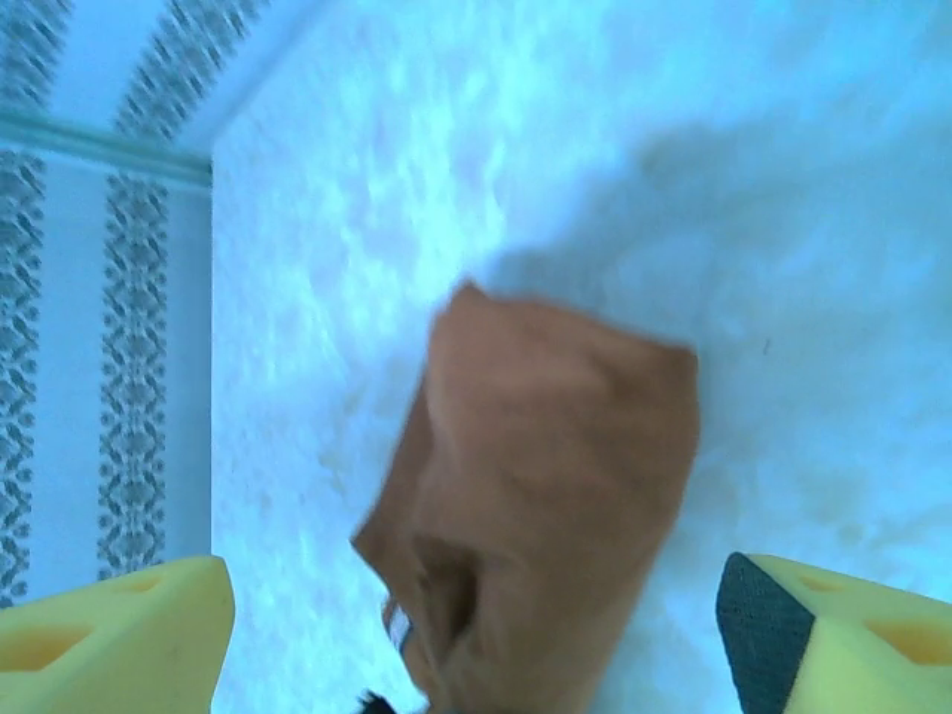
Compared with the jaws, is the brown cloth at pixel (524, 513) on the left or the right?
right

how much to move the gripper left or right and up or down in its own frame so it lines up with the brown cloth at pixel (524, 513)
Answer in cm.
1.6 to the right / 6.1 down

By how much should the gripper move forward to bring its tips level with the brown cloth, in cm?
9.0

